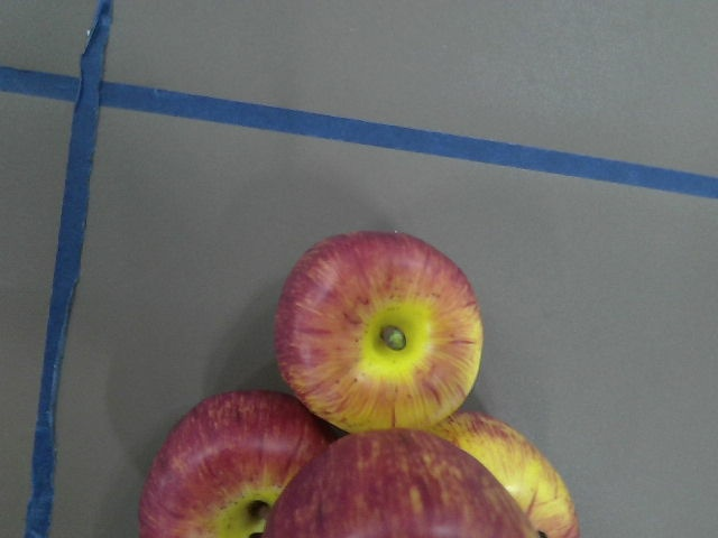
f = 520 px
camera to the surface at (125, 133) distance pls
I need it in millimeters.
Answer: 207 millimeters
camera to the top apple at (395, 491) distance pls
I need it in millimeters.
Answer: 121 millimeters
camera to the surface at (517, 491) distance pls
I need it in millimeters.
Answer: 167 millimeters
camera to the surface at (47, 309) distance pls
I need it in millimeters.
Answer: 206 millimeters
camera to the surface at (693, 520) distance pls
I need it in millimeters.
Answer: 235 millimeters
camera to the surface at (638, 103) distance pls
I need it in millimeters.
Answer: 226 millimeters
